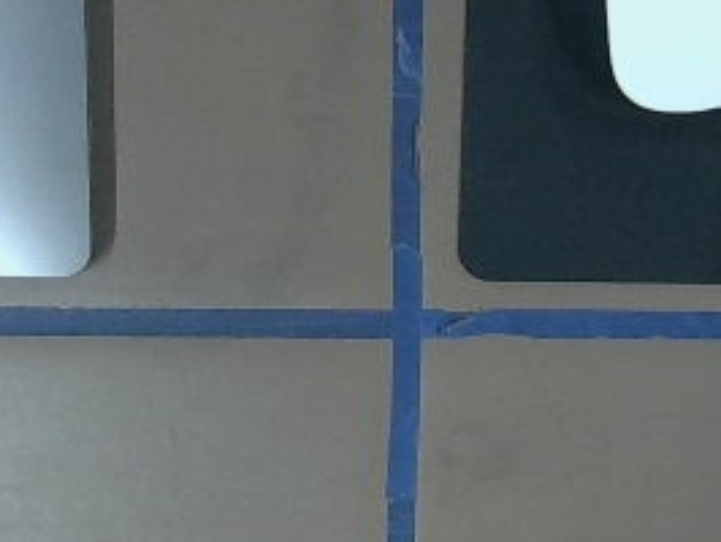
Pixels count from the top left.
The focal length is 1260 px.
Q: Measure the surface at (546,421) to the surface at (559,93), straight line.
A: Around 11.2 cm, point to point.
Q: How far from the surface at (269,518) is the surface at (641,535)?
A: Close to 13.2 cm.
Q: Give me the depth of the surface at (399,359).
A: Roughly 43.6 cm.
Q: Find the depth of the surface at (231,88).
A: I'd say 42.7 cm.
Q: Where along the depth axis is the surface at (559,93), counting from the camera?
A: About 42.7 cm from the camera.
